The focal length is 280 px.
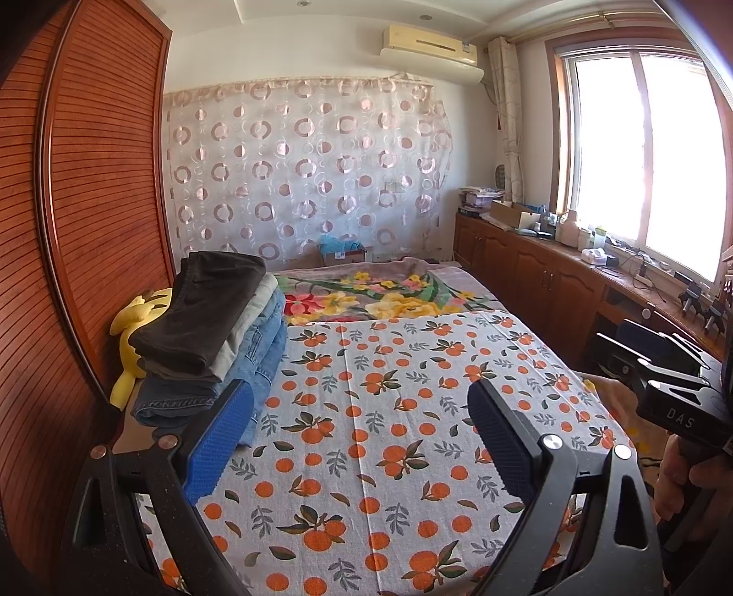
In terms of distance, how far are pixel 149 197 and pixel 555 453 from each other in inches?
51.58

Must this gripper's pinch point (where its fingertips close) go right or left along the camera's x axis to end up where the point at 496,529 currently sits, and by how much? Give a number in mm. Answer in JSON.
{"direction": "right", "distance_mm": 139}

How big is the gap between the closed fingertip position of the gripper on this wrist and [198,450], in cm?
8.0

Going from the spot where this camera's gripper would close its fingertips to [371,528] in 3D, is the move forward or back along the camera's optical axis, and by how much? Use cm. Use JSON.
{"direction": "forward", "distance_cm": 8.4}

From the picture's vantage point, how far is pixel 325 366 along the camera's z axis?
1.436 ft

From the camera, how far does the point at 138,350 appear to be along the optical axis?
9.81 inches

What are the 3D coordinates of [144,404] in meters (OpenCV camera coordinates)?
(-0.245, 0.108, 0.241)

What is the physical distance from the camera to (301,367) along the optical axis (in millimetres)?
435

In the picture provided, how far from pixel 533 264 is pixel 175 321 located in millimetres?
1793

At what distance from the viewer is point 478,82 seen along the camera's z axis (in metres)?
1.655

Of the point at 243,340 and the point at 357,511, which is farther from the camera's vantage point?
the point at 243,340

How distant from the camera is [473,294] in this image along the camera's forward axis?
1.301 meters

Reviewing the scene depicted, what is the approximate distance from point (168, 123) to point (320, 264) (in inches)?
67.25

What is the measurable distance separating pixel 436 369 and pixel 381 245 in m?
1.890

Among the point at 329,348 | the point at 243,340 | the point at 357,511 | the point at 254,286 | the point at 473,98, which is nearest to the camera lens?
the point at 357,511

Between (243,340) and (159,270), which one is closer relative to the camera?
(243,340)

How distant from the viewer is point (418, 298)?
122.9 cm

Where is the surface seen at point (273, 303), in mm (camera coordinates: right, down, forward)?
(-127, -8, 409)

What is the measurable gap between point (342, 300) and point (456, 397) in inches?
34.18

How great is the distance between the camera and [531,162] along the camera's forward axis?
171.8 cm

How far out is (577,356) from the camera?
3.960 feet

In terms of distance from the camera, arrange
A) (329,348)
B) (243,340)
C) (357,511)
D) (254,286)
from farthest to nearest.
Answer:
(329,348), (254,286), (243,340), (357,511)

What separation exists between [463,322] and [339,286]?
2.747ft

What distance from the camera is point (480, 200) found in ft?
6.480

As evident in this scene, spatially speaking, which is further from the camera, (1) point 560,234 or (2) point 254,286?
(1) point 560,234

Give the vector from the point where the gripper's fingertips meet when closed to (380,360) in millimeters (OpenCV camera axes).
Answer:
(34, 48, 322)

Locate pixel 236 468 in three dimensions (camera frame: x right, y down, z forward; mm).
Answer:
(-142, 182, 267)
